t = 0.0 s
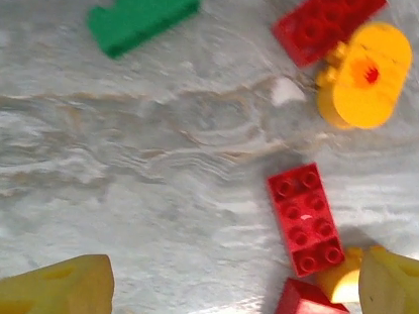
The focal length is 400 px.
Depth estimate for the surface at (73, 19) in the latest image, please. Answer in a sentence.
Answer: In camera coordinates, the surface at (73, 19) in the latest image has a depth of 9.5 inches.
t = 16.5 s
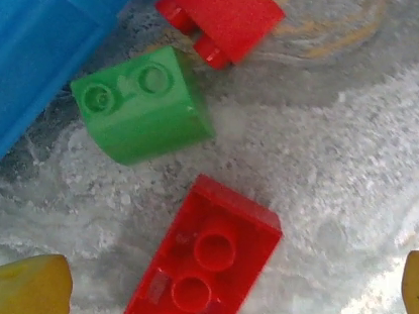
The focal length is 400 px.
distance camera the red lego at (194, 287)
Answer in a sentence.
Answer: The range from the camera to the red lego at (194, 287) is 5.1 inches.
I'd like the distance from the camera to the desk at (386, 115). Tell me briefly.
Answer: The desk at (386, 115) is at a depth of 5.3 inches.
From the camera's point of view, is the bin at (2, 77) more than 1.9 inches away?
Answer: Yes.
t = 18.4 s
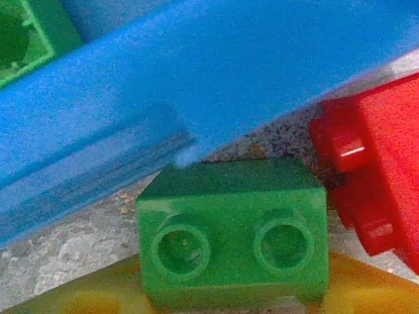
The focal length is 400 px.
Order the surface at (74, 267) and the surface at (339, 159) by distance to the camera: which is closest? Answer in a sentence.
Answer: Of the surface at (74, 267) and the surface at (339, 159), the shallower in depth is the surface at (339, 159).
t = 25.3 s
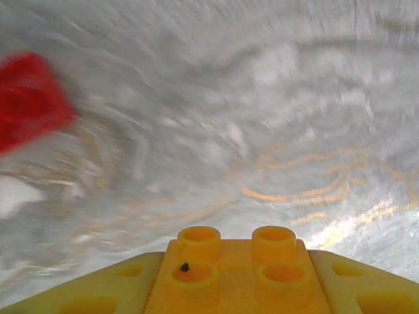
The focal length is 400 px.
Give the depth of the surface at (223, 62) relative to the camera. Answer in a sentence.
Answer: The camera is separated from the surface at (223, 62) by 7.1 inches.
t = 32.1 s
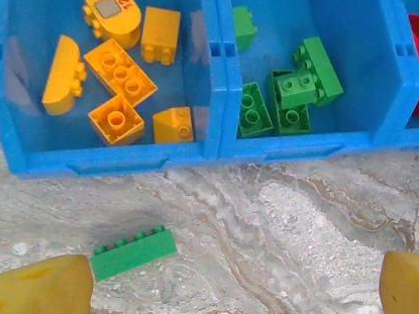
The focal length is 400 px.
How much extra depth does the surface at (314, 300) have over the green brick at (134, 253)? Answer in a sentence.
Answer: Depth-wise, the surface at (314, 300) exceeds the green brick at (134, 253) by 1.9 inches.
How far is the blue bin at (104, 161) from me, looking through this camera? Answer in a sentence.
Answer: In this image, the depth of the blue bin at (104, 161) is roughly 11.9 inches.
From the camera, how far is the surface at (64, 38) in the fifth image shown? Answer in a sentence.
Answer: The camera is separated from the surface at (64, 38) in the fifth image shown by 13.4 inches.
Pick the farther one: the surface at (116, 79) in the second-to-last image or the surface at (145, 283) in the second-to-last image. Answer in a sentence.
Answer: Of the pair the surface at (116, 79) in the second-to-last image and the surface at (145, 283) in the second-to-last image, the one farther out is the surface at (116, 79) in the second-to-last image.
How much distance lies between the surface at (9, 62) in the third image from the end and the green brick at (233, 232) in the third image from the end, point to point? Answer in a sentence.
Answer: Going straight from the surface at (9, 62) in the third image from the end to the green brick at (233, 232) in the third image from the end covers 2.4 inches.
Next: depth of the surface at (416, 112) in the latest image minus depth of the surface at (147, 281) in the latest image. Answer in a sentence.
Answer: The camera's distance to the surface at (416, 112) in the latest image is greater than its distance to the surface at (147, 281) in the latest image by 2.4 inches.
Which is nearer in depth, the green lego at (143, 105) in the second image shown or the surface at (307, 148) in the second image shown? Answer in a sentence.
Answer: From the camera's viewpoint, the closer of the green lego at (143, 105) in the second image shown and the surface at (307, 148) in the second image shown is the green lego at (143, 105) in the second image shown.
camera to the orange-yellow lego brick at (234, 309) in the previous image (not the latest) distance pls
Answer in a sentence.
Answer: The distance from the camera to the orange-yellow lego brick at (234, 309) in the previous image (not the latest) is 2.8 inches.
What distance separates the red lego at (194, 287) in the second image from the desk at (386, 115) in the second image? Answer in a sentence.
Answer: A string stretched from the red lego at (194, 287) in the second image to the desk at (386, 115) in the second image would measure 3.4 inches.
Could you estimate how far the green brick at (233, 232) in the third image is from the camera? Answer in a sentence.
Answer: Seen from the camera, the green brick at (233, 232) in the third image lies at a depth of 2.5 inches.
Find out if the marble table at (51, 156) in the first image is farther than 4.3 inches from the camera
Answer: Yes.
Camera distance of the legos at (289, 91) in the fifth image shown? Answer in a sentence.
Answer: The camera sees the legos at (289, 91) in the fifth image shown at a depth of 13.7 inches.
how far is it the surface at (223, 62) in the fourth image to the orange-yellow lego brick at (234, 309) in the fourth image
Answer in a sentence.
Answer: A string stretched from the surface at (223, 62) in the fourth image to the orange-yellow lego brick at (234, 309) in the fourth image would measure 5.1 inches.
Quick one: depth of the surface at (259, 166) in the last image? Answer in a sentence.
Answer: The z-distance from the camera to the surface at (259, 166) in the last image is 15.0 inches.
